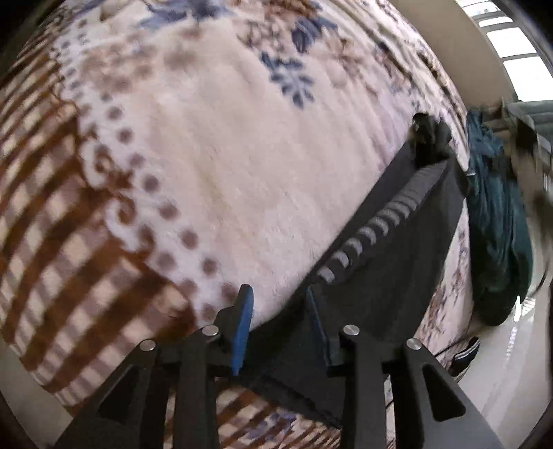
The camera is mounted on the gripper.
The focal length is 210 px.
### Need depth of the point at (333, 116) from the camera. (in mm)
Approx. 200 millimetres

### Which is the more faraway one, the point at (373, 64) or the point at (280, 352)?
The point at (373, 64)

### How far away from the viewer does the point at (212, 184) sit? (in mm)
Approx. 141 millimetres

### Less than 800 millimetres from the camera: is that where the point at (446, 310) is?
Yes

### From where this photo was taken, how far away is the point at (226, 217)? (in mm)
Approx. 148 millimetres

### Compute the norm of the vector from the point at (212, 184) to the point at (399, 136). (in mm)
Approx. 299 millimetres

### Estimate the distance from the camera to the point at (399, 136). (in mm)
Approx. 272 millimetres

